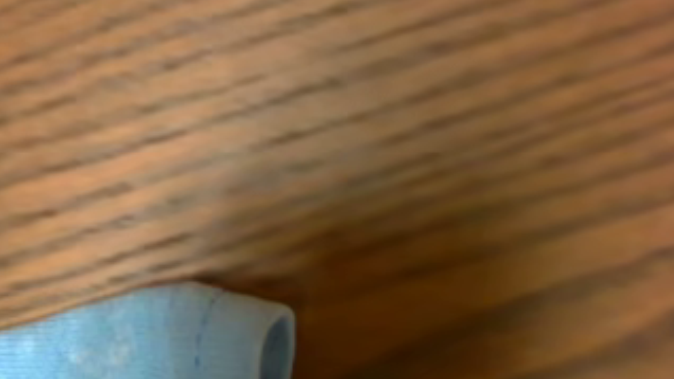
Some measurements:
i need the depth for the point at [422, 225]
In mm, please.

Somewhere near 99 millimetres.

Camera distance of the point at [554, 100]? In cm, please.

Looks like 10.2 centimetres.

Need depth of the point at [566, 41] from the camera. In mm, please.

It's roughly 103 millimetres from the lens.

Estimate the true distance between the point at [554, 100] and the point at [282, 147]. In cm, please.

Around 3.7 centimetres.

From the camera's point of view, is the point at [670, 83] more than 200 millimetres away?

no

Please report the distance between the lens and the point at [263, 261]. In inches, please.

3.8 inches from the camera.

